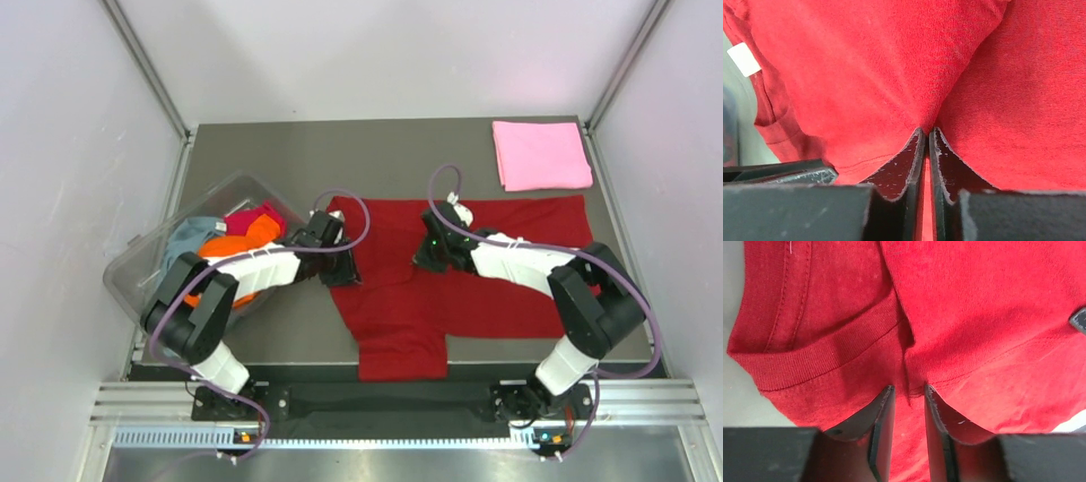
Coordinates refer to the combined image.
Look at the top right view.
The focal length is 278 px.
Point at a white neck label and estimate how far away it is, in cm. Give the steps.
Pixel: (744, 59)
Edge pixels: (735, 45), (753, 74)
Span in pixels = √((753 - 735)² + (74 - 45)²) = 34 px
Actual span ≈ 2.7 cm
Distance = focal length × actual span / span in pixels = 278 × 2.7 / 34 = 22.1 cm
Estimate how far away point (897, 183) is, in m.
0.077
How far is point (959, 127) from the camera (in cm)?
16.8
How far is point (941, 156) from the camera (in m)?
0.101
